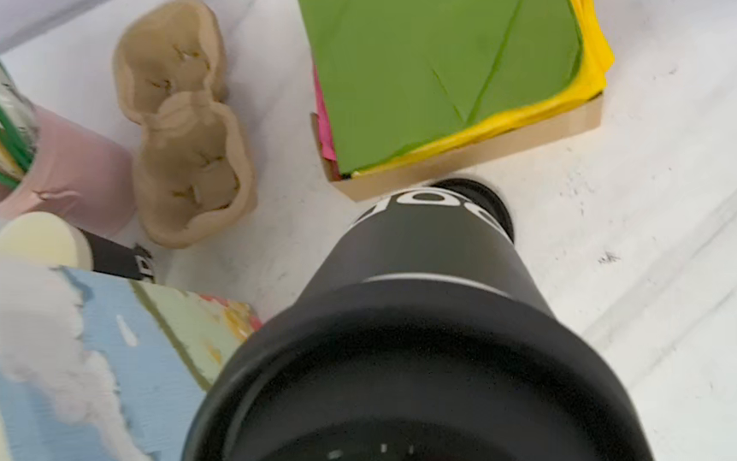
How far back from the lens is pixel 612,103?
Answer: 0.428 metres, roughly.
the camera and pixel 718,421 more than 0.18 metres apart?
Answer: yes
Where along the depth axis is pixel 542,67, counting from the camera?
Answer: It's roughly 0.400 metres from the lens.
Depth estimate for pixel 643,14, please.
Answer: Around 0.432 metres.
